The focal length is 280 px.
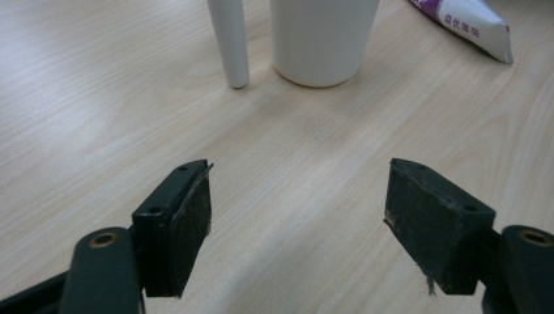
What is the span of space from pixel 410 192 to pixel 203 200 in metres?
0.064

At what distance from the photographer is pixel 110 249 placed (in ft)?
0.202

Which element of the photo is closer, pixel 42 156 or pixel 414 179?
pixel 414 179

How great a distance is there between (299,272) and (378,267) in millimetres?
38

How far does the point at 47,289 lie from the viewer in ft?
0.193

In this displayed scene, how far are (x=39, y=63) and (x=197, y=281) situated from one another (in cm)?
23.7

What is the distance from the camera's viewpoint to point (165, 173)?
169mm

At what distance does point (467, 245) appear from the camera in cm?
6.7

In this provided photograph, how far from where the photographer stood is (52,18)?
0.926 feet

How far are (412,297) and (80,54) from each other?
0.301 metres

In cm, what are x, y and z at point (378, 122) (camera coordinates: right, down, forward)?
(6.9, -2.4, 19.3)

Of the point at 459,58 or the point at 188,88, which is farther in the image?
the point at 459,58

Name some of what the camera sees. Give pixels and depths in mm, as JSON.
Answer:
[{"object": "cup", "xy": [324, 39], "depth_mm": 181}, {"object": "toothbrush handle", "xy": [228, 39], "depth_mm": 178}]

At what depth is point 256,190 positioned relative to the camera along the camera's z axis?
0.162m

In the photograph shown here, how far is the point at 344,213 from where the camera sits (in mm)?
153

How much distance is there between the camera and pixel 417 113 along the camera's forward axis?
0.197 m

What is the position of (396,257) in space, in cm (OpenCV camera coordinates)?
(5.9, 4.9, 13.9)

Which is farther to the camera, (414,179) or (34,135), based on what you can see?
(34,135)
